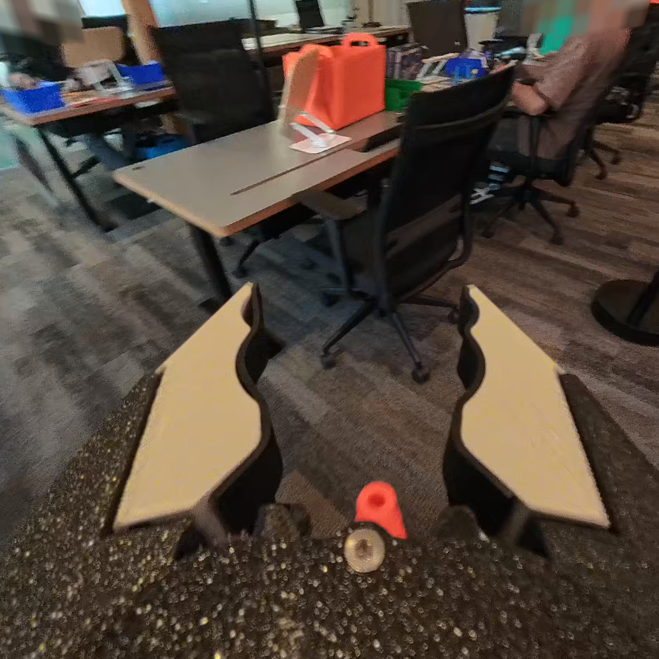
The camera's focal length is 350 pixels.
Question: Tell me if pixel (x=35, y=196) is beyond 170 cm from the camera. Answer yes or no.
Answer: yes

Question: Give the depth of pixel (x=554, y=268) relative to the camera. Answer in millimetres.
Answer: 1818 mm

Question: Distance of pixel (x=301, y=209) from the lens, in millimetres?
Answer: 1245 mm

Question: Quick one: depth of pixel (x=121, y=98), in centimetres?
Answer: 230.1 cm

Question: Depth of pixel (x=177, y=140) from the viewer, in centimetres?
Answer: 315.2 cm

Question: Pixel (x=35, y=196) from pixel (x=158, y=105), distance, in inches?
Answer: 57.9 in

